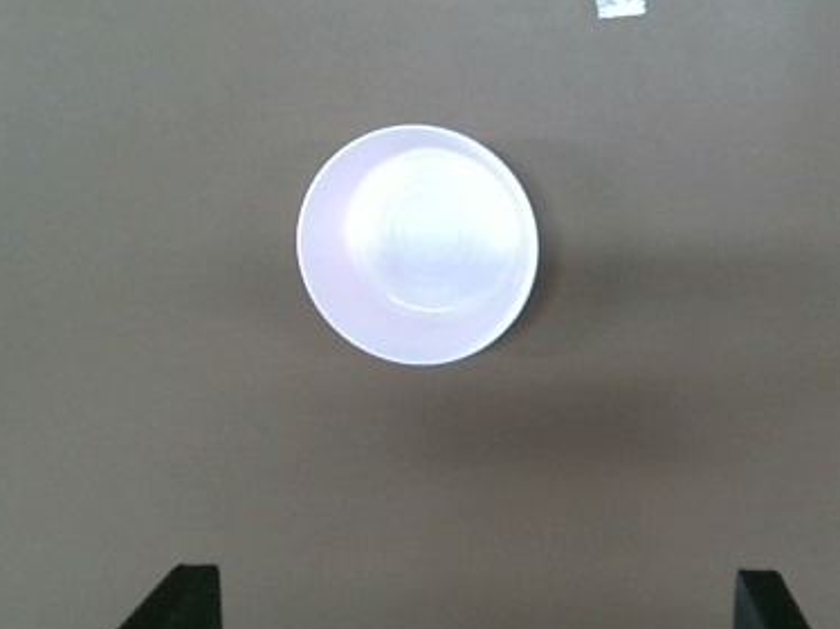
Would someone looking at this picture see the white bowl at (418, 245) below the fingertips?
No
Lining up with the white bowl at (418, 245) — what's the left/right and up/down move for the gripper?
5.5 cm to the left, 4.1 cm up
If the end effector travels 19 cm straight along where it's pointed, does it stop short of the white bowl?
Yes
